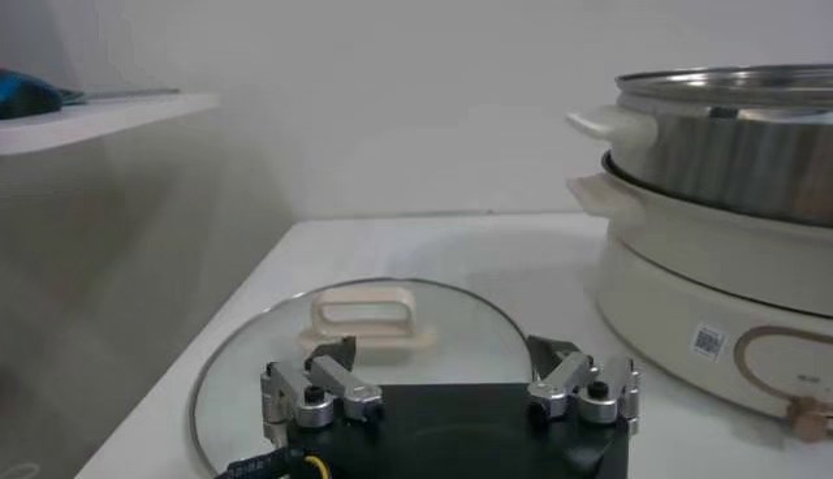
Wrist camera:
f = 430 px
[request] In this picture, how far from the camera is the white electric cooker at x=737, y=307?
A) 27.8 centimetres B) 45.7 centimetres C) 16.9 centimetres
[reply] A
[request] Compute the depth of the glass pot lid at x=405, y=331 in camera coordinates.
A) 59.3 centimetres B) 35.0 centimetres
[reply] B
